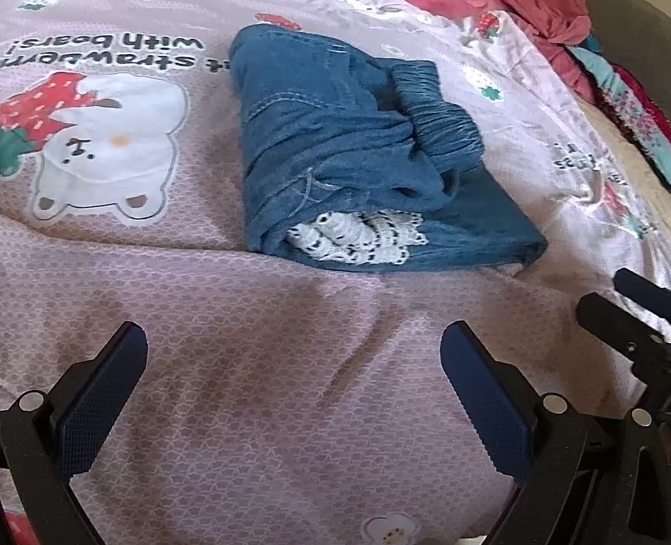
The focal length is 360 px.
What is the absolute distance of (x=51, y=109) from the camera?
0.161 m

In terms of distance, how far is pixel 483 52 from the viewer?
551 millimetres

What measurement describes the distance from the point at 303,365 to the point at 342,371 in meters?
0.016

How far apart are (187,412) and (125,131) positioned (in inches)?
6.21

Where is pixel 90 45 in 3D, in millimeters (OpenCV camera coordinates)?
(-202, -187, 207)

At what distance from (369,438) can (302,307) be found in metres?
0.061

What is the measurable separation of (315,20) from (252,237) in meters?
0.392

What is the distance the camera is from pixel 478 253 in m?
0.190

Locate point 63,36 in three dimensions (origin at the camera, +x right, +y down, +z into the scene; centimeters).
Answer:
(-23.6, -20.3, 20.0)

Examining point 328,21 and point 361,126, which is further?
point 328,21

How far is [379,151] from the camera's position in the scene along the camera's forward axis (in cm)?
14.7

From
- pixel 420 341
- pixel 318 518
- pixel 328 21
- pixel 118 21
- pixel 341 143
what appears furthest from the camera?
pixel 328 21

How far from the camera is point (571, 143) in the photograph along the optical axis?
0.419 metres

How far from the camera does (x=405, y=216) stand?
169 mm

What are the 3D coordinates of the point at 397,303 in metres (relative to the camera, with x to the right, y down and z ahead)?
(0.030, 0.015, 0.171)

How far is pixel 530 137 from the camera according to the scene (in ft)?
1.280

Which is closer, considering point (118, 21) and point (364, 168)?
point (364, 168)

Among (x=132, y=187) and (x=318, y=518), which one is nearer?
(x=318, y=518)

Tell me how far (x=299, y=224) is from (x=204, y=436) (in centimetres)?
8.9

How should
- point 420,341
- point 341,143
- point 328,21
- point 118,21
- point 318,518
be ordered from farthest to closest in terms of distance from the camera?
point 328,21
point 118,21
point 420,341
point 341,143
point 318,518

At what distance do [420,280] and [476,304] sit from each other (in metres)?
0.035

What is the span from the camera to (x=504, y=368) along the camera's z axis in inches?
3.40

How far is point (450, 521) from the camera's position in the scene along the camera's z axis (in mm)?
131
